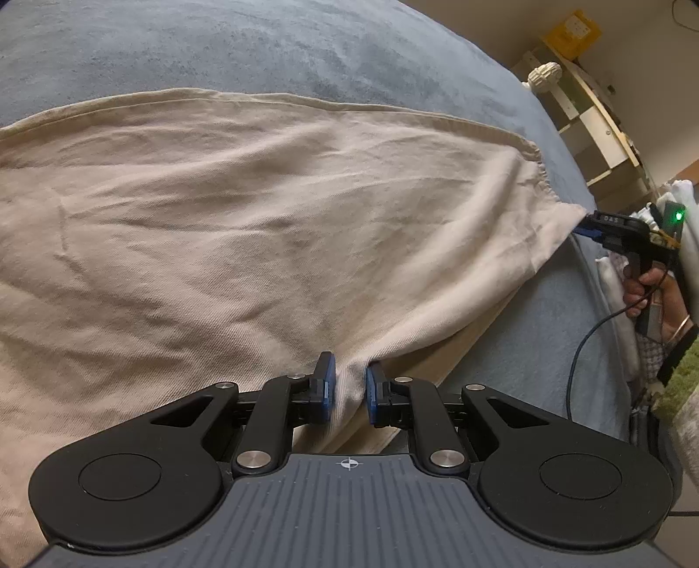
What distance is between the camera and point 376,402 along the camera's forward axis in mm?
95

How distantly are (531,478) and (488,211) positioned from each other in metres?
0.25

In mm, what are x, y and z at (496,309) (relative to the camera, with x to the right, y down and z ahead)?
(112, 17, 230)

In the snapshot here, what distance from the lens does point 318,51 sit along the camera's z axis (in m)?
0.26

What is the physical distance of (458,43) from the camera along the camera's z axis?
19.95 inches

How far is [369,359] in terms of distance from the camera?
5.77 inches

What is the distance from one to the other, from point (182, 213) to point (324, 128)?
122 millimetres

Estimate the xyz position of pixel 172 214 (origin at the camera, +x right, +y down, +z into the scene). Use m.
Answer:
(-0.080, -0.033, 0.131)

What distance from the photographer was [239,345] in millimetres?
126

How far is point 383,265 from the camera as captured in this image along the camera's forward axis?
186 millimetres

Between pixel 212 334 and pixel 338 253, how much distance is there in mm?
79

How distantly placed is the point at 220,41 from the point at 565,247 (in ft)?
1.49

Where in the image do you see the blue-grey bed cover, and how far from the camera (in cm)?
(261, 47), 22.0 cm

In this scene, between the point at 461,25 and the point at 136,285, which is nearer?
the point at 136,285

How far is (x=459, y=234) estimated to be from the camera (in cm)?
23.0

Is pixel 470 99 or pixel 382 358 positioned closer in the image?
pixel 382 358

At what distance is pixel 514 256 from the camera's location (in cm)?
25.2

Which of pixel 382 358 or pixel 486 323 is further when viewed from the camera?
pixel 486 323
